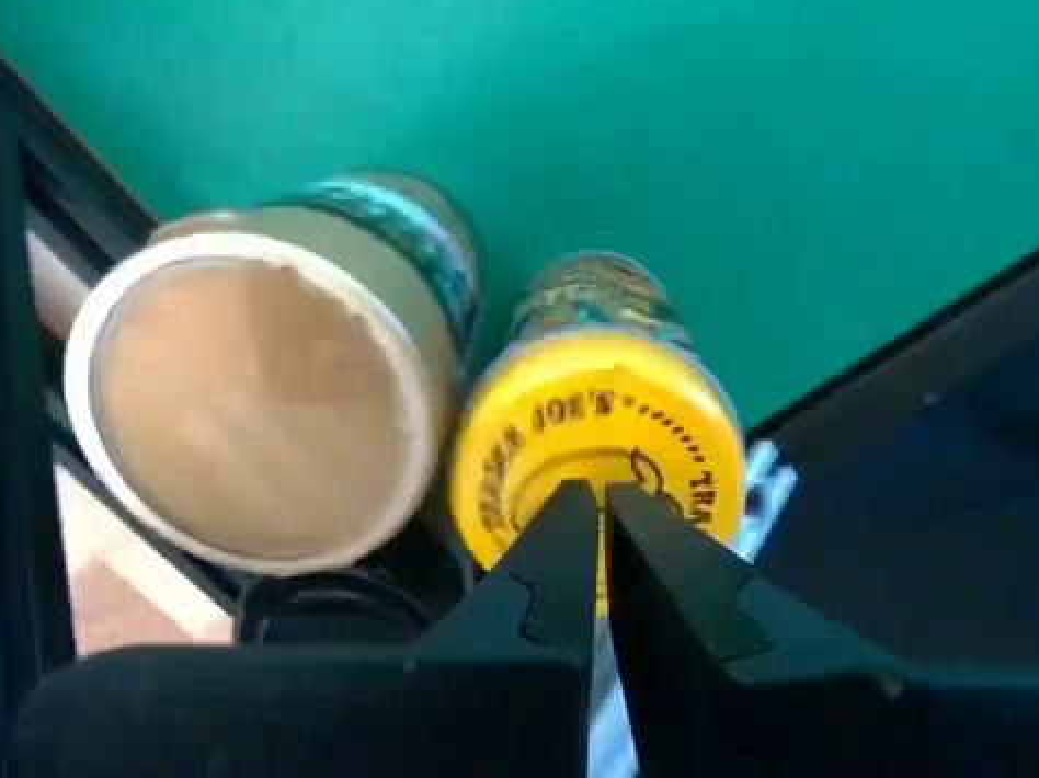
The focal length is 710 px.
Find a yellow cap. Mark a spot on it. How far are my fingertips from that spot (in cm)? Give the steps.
Where the fingertips would meet: pixel (581, 514), depth ≈ 11.0 cm
Yellow cap: pixel (599, 406), depth ≈ 10.6 cm
Ahead = object depth - fingertip depth = 10.6 - 11.0 = -0.4 cm
Right of the fingertips ≈ 0.2 cm
Down from the fingertips ≈ -1.7 cm
Distance = √(ahead² + right² + down²) = √((-0.4)² + 0.2² + (-1.7)²) = 1.8 cm
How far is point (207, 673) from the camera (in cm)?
3.5
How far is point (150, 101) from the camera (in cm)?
19.6
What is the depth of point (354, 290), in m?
0.100
